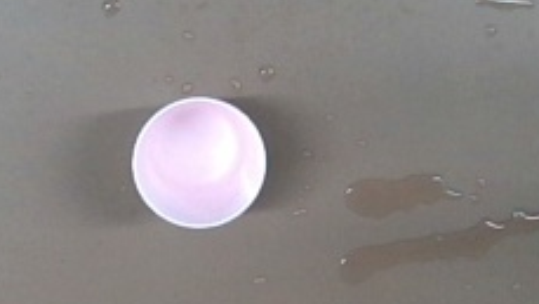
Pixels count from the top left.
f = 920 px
**Question:** For a two-finger grasp, how wide is the pink cup @ (x=203, y=163)? [centimeters] A rough figure will do.
**Answer:** approx. 8 centimeters

